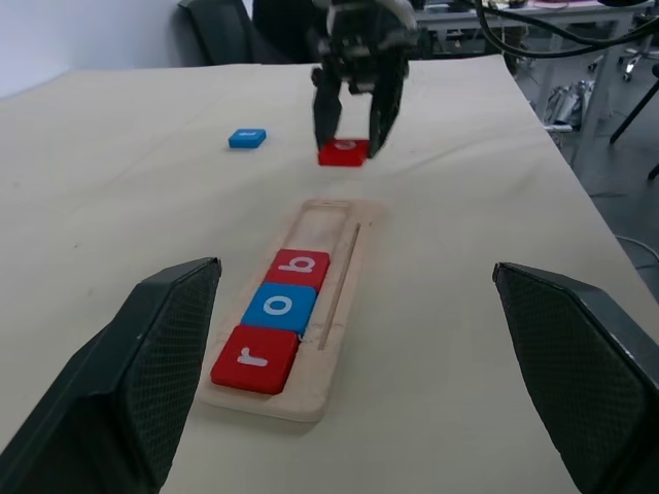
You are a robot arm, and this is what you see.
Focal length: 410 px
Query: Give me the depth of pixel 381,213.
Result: 12 in
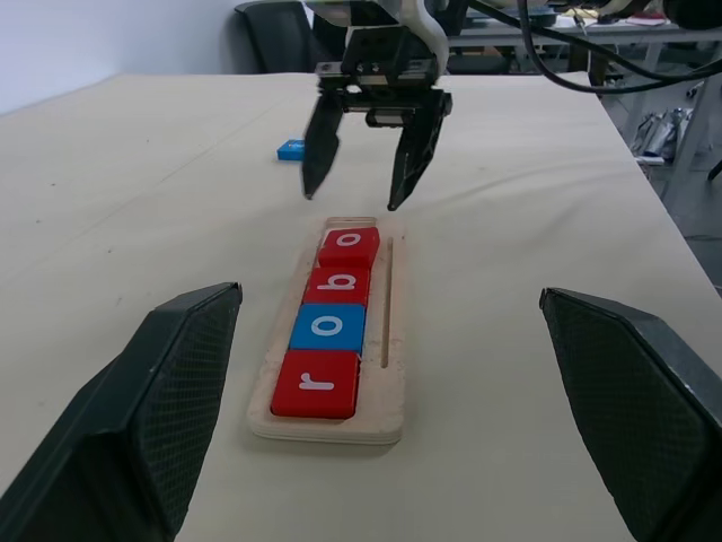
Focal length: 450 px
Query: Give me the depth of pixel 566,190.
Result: 14 in
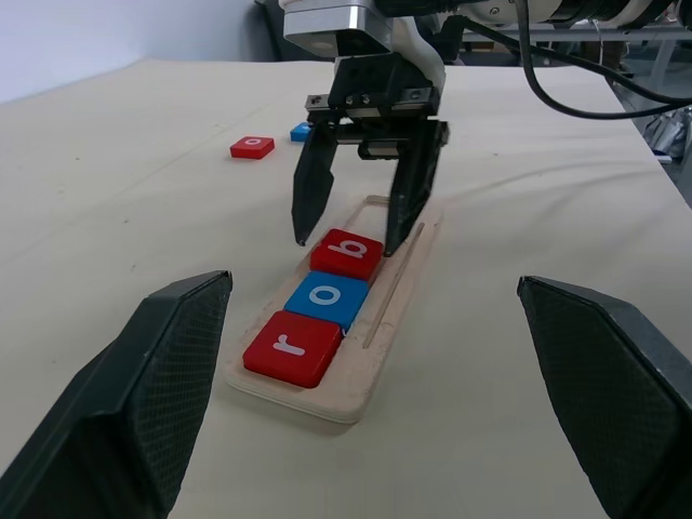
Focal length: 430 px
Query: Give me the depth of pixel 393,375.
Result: 8 in
